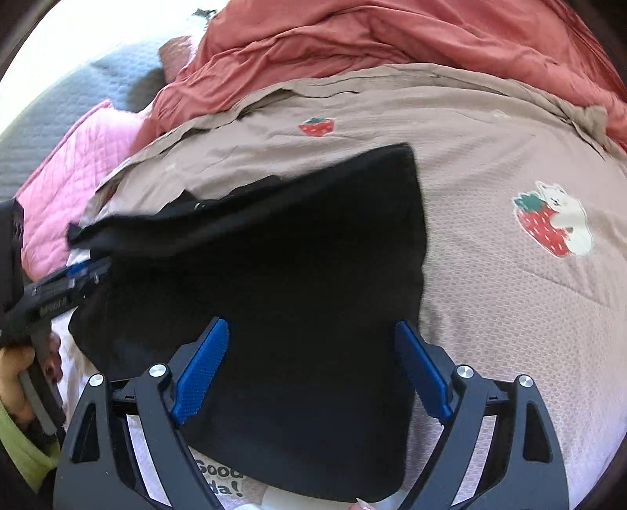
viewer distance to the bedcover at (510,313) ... 11cm.
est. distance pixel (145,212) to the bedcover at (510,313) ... 47cm.
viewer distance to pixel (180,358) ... 8cm.
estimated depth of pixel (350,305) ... 15cm.
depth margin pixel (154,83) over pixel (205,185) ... 44cm.
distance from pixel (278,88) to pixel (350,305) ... 41cm.
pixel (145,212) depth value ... 33cm.
